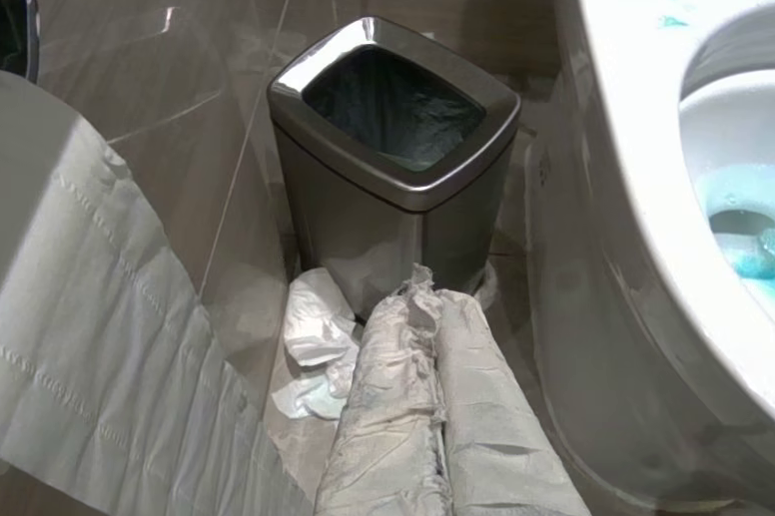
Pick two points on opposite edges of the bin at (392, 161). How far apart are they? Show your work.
Actual size ≈ 24.1 cm
Endpoints: (285, 184), (513, 136)
Size in pixels = √((513 - 285)² + (184 - 136)²) = 233 px
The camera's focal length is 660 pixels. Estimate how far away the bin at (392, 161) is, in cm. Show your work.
Depth = focal length × actual size / size in pixels = 660 × 24.1 / 233 = 68.3 cm
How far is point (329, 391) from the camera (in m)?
0.82
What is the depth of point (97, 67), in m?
0.37
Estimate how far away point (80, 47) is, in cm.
34.8
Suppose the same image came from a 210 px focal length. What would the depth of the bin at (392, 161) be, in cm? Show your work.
Depth = focal length × actual size / size in pixels = 210 × 24.1 / 233 = 21.7 cm
